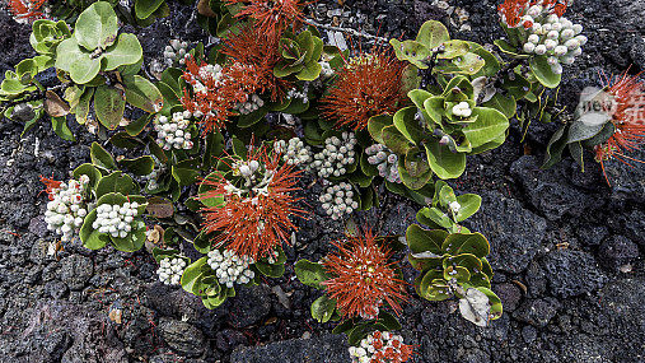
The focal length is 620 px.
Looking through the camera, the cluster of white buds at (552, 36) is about 428 mm away.
